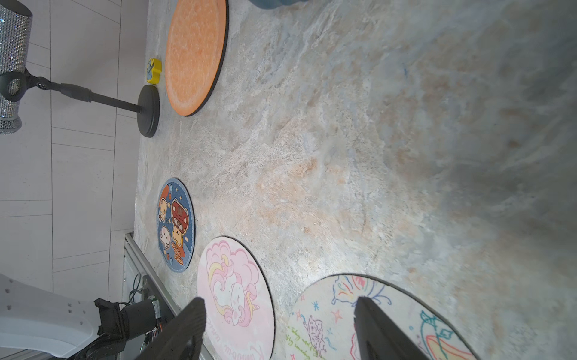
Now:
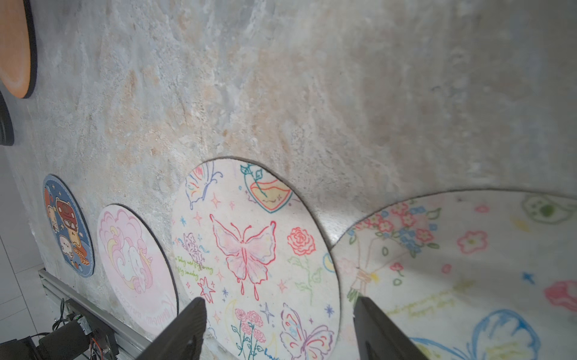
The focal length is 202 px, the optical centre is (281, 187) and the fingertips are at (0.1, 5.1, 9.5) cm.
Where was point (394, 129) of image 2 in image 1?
out of view
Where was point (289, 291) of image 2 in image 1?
out of view
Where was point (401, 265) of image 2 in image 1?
out of view
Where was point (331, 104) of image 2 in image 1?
out of view
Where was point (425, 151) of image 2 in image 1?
out of view
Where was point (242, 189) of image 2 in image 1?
[413, 330]
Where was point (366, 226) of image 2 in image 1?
out of view
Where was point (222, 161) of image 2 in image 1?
[396, 292]
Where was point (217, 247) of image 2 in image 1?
[349, 354]
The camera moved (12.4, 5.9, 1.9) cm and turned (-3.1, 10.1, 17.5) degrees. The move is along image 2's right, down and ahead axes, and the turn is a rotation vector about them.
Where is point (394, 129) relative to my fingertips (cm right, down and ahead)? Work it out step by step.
In image 1: out of view, so can't triangulate
Depth by eye ≈ 10.0 cm
Right of the camera ≈ 5.6 cm
Down from the camera ≈ -2.7 cm
From the fingertips = (right, down, depth) - fingertips = (5.6, -2.7, 10.0) - (0.1, 5.1, 9.5) = (5.5, -7.8, 0.5) cm
Between the fingers? no
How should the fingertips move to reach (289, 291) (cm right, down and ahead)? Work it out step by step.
In image 1: out of view, so can't triangulate
Depth by eye ≈ 15.3 cm
Right of the camera ≈ 0.7 cm
Down from the camera ≈ 7.4 cm
From the fingertips = (right, down, depth) - fingertips = (0.7, 7.4, 15.3) - (0.1, 5.1, 9.5) = (0.6, 2.3, 5.8) cm
Between the fingers? no
